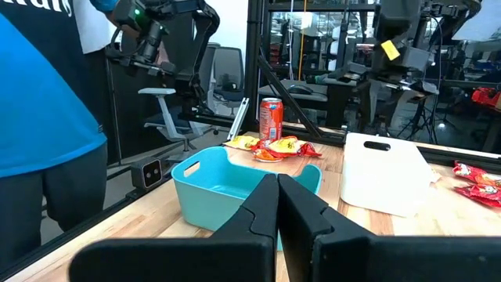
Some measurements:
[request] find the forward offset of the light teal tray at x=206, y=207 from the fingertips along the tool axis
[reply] 193 mm
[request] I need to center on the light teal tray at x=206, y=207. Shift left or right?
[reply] left
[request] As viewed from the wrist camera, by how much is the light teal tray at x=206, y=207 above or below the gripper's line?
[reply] 148 mm down
